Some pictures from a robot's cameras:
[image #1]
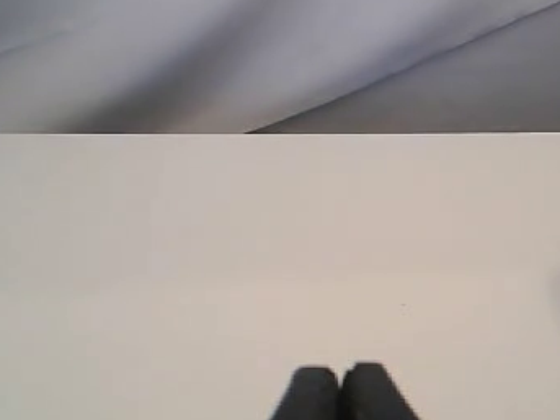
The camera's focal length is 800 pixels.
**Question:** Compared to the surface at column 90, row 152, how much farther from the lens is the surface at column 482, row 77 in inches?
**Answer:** 11.2

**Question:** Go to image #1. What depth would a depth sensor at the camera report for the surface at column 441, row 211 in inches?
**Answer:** 22.3

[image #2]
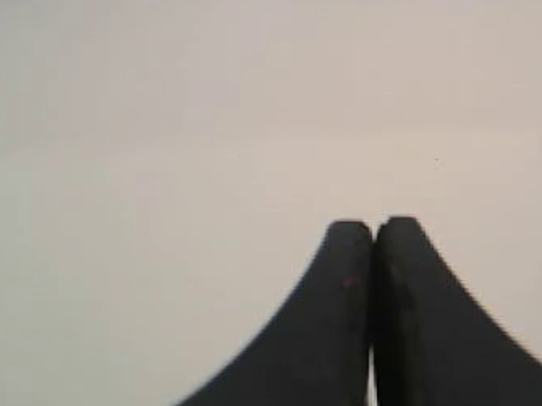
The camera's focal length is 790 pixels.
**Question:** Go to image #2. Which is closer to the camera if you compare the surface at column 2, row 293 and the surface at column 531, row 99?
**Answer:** surface at column 2, row 293

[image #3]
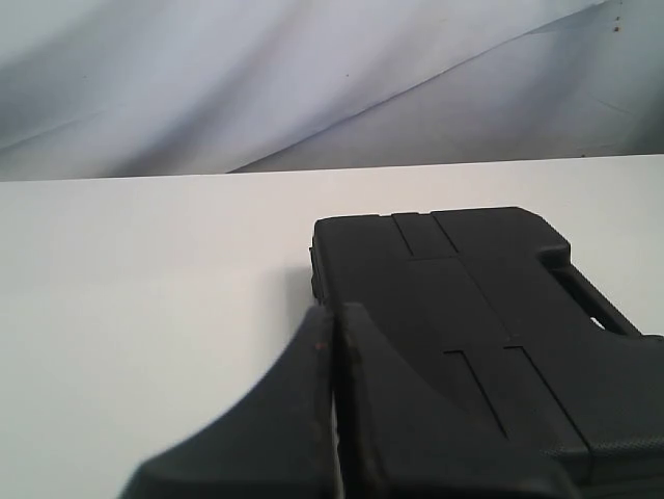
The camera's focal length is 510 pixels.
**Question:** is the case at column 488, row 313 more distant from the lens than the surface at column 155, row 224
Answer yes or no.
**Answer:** No

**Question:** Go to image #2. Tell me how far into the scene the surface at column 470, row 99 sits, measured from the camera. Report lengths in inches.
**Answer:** 20.3

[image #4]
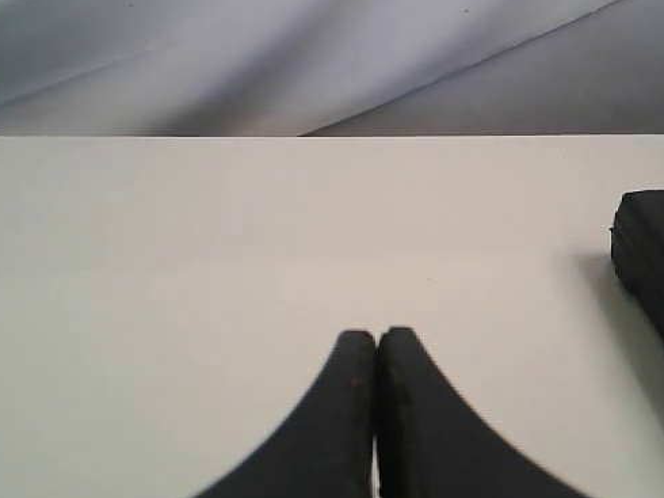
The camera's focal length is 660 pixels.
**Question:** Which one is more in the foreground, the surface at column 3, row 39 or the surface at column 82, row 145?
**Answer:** surface at column 82, row 145

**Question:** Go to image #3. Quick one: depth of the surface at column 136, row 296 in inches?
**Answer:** 17.7

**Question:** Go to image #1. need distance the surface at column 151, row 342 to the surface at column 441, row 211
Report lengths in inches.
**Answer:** 9.2

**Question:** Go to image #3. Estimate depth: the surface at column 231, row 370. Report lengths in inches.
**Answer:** 14.8

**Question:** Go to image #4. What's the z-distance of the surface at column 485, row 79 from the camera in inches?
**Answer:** 36.4

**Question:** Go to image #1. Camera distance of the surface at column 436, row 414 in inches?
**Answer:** 15.1

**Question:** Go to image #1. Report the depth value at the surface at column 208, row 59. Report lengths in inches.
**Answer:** 36.3

